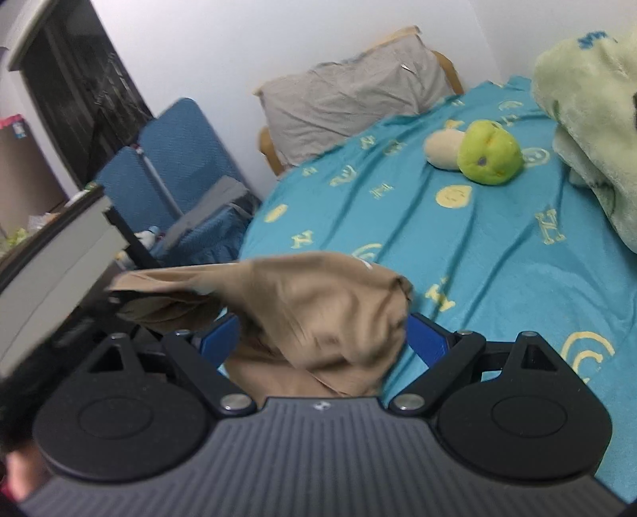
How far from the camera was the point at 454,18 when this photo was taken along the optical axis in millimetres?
872

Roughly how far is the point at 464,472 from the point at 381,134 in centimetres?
90.0

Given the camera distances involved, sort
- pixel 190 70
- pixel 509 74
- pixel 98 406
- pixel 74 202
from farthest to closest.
1. pixel 190 70
2. pixel 509 74
3. pixel 74 202
4. pixel 98 406

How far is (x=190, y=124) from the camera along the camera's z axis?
46.95 inches

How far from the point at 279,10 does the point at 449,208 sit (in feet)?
3.626

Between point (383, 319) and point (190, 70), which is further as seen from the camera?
point (190, 70)

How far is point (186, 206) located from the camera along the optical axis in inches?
53.57

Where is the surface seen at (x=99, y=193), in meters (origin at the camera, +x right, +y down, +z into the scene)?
(-0.635, -0.153, 0.649)

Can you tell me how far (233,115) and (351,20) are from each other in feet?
2.168

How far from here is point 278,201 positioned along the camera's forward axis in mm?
819

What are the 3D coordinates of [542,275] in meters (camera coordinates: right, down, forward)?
(0.237, 0.031, 0.256)

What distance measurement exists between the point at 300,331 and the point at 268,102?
1.009m

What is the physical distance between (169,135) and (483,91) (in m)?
1.343

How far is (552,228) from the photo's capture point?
0.300 meters

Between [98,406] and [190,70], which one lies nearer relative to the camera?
[98,406]

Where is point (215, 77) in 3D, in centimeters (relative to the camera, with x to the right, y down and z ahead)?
(-47.7, -75.0, 109.2)

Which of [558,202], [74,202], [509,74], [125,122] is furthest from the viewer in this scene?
[125,122]

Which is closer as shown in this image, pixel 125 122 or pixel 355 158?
pixel 355 158

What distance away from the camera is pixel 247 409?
0.055m

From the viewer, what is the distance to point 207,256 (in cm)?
107.3

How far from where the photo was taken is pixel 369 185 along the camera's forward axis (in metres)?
0.621

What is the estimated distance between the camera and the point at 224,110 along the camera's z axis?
1179 millimetres

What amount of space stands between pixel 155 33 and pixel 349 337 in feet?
5.048
